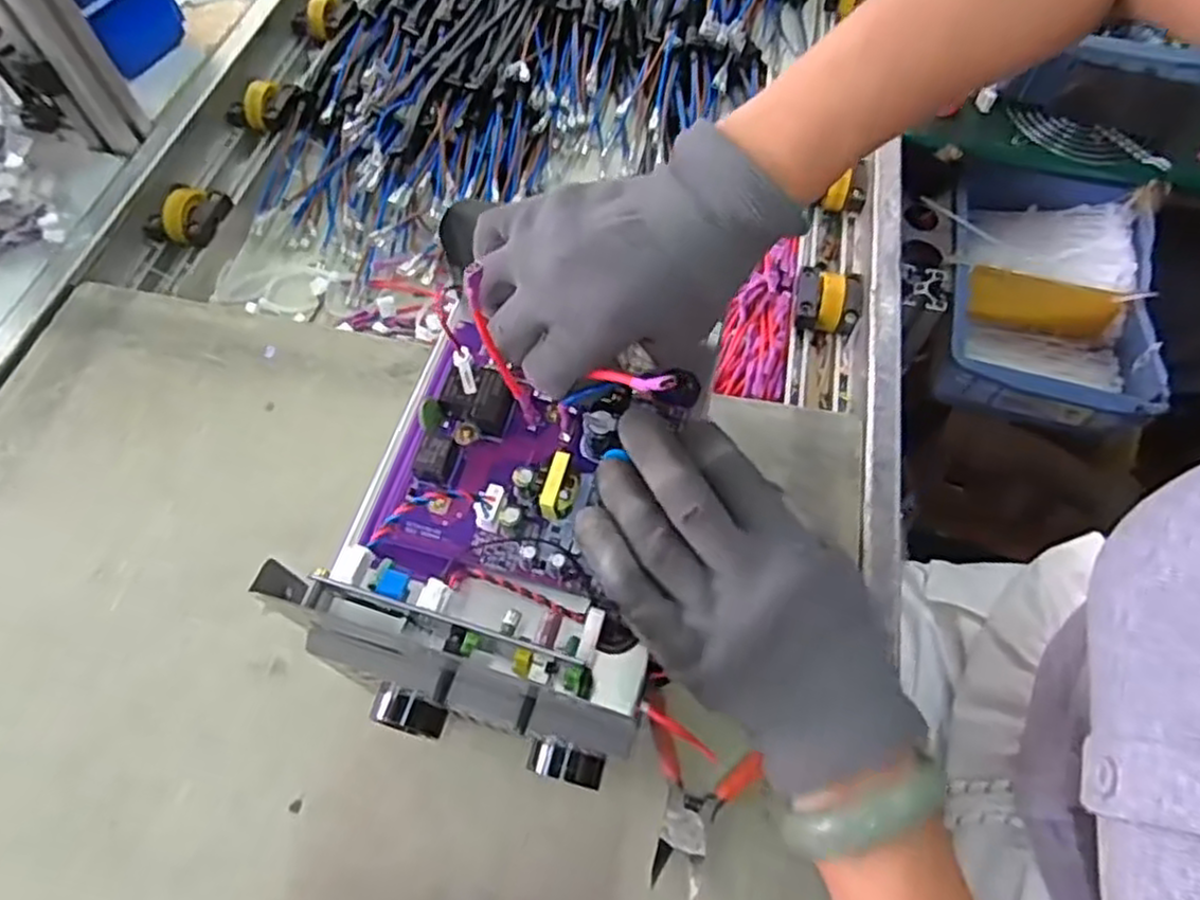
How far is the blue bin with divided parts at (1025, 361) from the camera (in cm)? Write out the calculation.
Edge pixels: (1051, 175), (1051, 426)
Actual span: about 21.8 cm
Span in pixels = 426 - 175 = 251 px
Focal length: about 760 px
Distance from the camera = focal length * actual span / span in pixels = 760 * 21.8 / 251 = 66.0 cm
